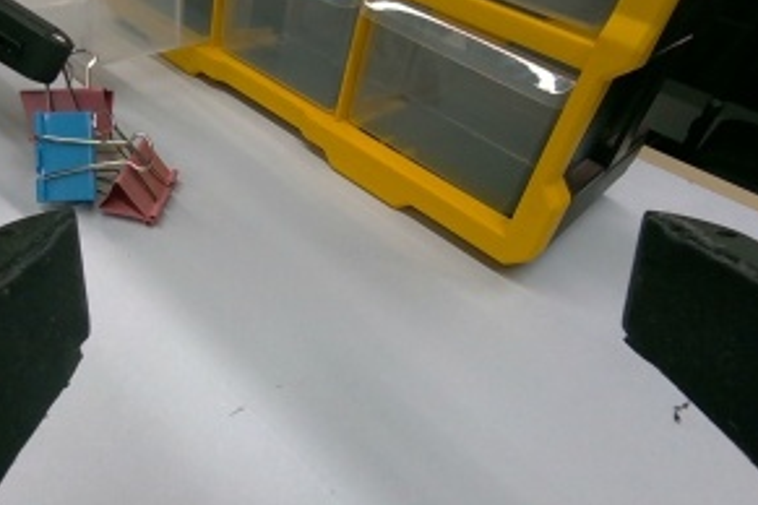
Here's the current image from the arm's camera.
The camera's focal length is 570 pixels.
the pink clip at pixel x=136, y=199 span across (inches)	1.1
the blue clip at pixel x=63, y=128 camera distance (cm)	26.1
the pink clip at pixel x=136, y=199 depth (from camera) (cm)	26.8
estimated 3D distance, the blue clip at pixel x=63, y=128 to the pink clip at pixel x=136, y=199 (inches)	1.8
